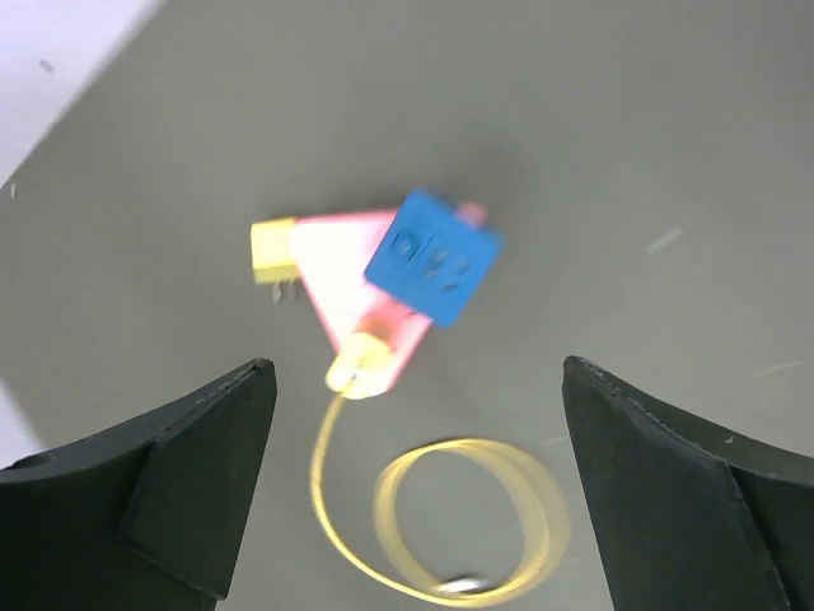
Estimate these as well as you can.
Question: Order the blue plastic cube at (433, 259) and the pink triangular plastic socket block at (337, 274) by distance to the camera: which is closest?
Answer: the blue plastic cube

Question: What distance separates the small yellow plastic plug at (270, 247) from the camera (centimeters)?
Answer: 38.5 centimeters

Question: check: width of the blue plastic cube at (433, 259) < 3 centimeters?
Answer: no

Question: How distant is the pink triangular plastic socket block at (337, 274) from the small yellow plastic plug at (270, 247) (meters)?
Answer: 0.070 meters

